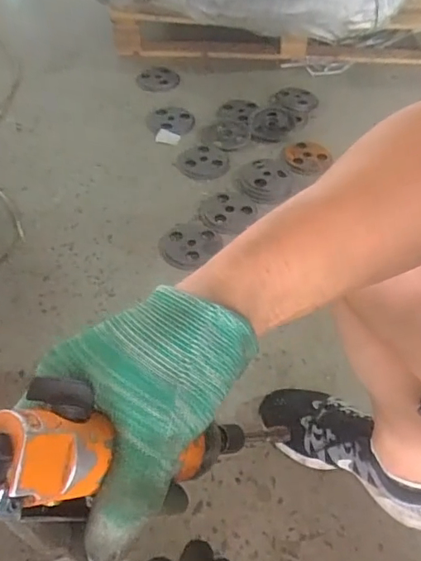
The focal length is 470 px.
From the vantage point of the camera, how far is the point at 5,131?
119.1cm

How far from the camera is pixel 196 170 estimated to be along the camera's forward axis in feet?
3.68

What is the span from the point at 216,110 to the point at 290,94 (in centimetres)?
21.0

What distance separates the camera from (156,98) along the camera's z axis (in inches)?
51.84

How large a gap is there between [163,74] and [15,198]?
591 mm

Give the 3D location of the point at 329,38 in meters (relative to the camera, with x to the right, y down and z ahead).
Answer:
(0.319, -0.649, 1.235)

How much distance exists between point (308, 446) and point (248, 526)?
5.28 inches

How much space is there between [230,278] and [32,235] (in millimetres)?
821

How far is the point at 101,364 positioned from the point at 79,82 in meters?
1.17

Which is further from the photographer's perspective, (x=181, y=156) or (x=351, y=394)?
(x=181, y=156)

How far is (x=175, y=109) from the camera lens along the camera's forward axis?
126.1 cm

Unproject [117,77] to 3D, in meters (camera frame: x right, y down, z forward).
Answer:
(-0.260, -0.571, 1.331)

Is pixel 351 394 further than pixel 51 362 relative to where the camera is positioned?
Yes

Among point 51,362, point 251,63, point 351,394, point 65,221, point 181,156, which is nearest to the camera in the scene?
point 51,362

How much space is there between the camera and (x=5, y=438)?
0.621 feet

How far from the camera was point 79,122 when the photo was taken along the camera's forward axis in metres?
1.14

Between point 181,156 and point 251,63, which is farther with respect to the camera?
point 251,63

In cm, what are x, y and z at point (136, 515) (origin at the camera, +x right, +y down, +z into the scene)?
(-3.1, 9.8, 20.4)

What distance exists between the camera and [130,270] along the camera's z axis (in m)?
0.93

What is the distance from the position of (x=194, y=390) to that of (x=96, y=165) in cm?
97.9

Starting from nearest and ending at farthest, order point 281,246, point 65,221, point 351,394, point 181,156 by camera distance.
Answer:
1. point 281,246
2. point 351,394
3. point 65,221
4. point 181,156

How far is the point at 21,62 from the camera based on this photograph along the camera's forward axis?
137.0 cm

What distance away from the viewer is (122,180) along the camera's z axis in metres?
1.09
